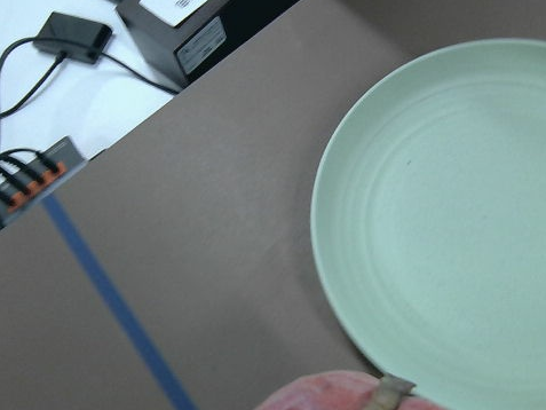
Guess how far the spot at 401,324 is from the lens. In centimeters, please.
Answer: 29.3 centimeters
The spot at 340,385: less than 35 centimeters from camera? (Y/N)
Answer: Y
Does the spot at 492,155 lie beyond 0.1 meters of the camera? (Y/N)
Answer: Y
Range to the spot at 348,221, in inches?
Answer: 12.5 inches
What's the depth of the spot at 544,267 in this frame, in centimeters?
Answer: 29.5 centimeters
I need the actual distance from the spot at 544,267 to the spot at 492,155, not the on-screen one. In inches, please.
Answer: 3.1 inches
